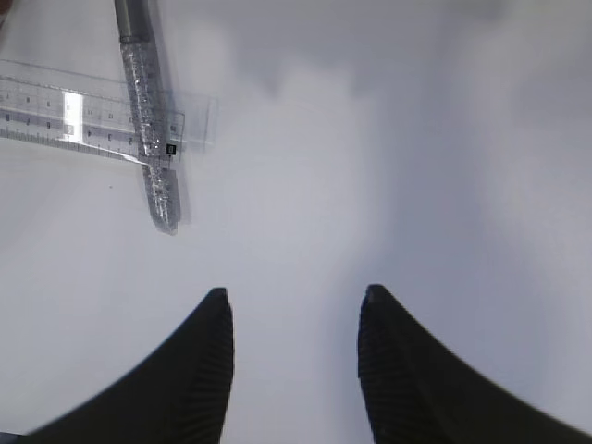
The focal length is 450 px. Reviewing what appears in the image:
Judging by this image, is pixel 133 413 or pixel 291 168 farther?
pixel 291 168

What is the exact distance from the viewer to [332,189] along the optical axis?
0.801 feet

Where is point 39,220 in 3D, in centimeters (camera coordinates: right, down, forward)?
(-14.5, 0.9, 25.6)

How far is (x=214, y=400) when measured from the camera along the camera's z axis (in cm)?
9.6

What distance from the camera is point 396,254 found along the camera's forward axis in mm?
256

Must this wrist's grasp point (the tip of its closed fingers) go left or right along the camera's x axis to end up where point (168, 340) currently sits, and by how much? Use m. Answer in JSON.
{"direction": "left", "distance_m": 0.024}

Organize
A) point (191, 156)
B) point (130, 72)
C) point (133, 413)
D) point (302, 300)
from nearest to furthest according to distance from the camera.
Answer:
point (133, 413)
point (130, 72)
point (191, 156)
point (302, 300)

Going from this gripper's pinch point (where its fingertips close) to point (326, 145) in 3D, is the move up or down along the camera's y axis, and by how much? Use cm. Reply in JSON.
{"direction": "up", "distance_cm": 5.6}

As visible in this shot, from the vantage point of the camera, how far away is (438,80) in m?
0.22

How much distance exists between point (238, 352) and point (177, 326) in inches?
1.61

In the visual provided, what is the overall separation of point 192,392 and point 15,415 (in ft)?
1.00

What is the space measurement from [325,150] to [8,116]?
6.33 inches

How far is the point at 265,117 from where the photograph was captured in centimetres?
23.2

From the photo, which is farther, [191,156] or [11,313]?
[11,313]

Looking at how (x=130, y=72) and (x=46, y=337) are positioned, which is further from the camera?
(x=46, y=337)

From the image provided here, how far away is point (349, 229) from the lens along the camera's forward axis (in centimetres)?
25.2

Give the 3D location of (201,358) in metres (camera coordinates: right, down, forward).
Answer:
(-0.018, 0.029, 0.085)

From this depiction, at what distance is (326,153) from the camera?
0.779 feet

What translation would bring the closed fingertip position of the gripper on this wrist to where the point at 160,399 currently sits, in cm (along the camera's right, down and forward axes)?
(-2.0, 0.5, -5.0)

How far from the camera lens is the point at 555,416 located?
290 mm

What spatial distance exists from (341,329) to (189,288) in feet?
0.31

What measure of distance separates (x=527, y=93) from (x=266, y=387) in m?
0.23

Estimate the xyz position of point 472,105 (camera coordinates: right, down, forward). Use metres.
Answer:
(0.086, -0.049, 0.227)

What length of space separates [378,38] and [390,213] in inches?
3.54

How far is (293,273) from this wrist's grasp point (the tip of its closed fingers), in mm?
142

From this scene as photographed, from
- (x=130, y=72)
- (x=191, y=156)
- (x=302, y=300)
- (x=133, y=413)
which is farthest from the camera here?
(x=302, y=300)

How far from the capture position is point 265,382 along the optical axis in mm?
289
